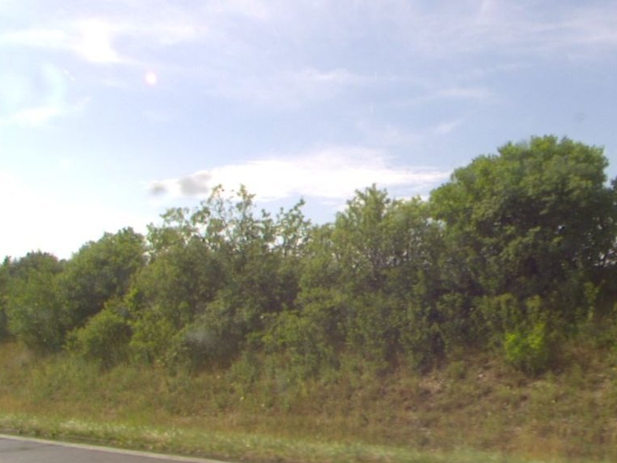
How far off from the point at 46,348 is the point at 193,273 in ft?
27.1

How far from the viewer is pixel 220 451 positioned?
11829 mm

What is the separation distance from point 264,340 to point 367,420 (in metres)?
6.19

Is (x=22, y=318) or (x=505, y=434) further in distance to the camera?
(x=22, y=318)

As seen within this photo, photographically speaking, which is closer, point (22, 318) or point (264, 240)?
point (264, 240)

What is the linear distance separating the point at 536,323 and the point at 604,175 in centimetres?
456

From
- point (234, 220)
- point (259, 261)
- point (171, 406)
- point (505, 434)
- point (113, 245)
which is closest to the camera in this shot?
point (505, 434)

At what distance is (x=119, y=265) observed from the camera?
30121 mm

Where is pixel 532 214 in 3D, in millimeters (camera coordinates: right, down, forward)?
(5183, -397, 18298)

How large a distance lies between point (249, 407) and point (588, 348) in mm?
8373

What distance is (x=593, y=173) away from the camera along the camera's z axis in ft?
59.6

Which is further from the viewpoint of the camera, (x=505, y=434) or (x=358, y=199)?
(x=358, y=199)

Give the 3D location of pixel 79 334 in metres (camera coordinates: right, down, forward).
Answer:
(-8.02, 3.55, 29.03)

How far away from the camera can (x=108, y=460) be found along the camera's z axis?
37.4ft

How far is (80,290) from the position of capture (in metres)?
30.6

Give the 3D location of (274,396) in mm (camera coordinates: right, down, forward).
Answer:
(-850, 3965, 19873)

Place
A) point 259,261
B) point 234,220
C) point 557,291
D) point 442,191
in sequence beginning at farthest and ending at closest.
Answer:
1. point 234,220
2. point 259,261
3. point 442,191
4. point 557,291

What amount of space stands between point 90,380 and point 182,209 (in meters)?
6.09

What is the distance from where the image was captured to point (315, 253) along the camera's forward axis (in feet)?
80.7

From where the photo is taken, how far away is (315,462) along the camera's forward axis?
405 inches

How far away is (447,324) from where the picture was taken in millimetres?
18577

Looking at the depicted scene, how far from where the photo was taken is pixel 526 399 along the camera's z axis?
15308 mm

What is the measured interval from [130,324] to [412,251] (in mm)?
12232
